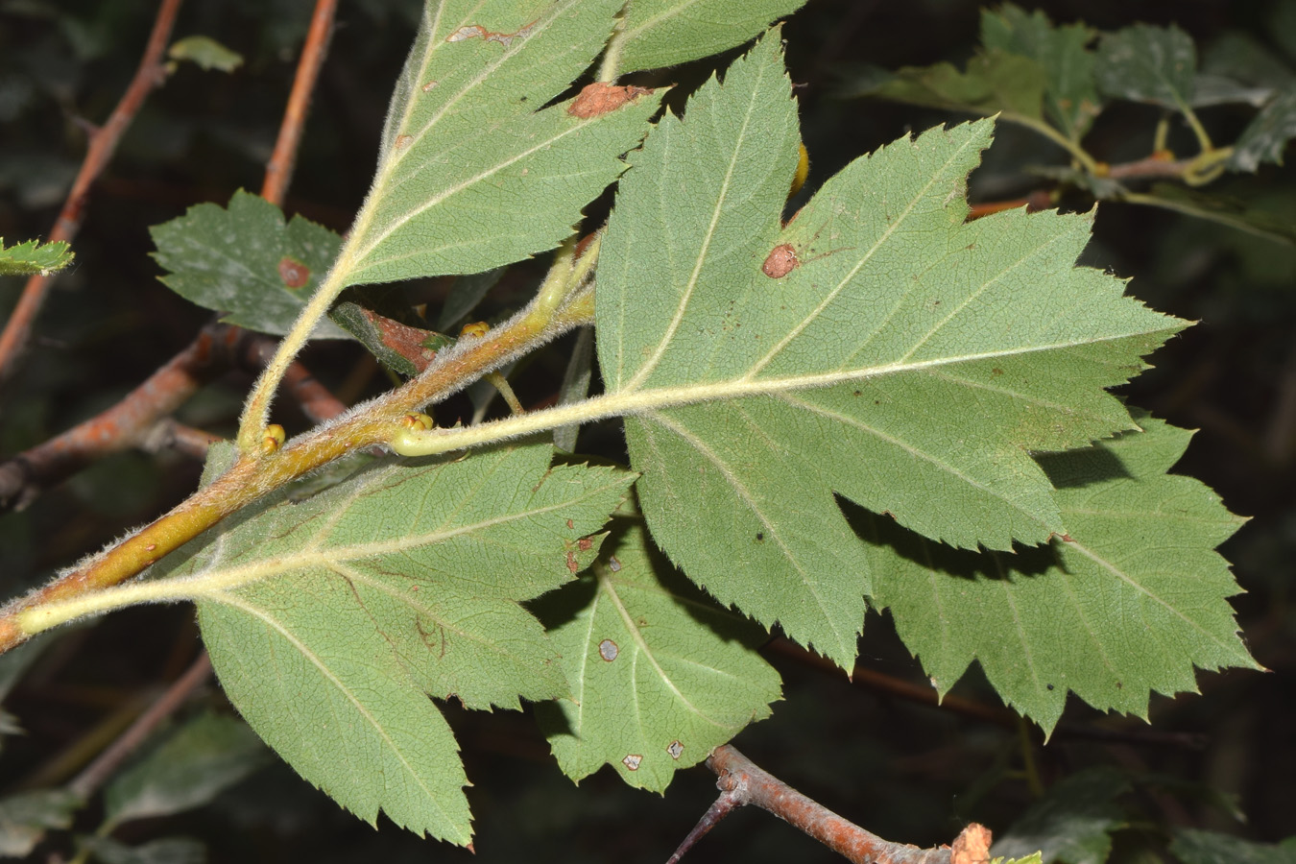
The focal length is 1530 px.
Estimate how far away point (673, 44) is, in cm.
15.6
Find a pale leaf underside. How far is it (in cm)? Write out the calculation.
Location: (841, 354)
Edges: (603, 251), (1126, 426)
Apparent span = √((1126 - 603)² + (426 - 251)²) = 552 px
Physical span ≈ 5.2 cm
Depth = focal length × physical span / apparent span = 1530 × 5.2 / 552 = 14.4 cm
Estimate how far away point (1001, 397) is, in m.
0.140
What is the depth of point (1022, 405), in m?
0.140
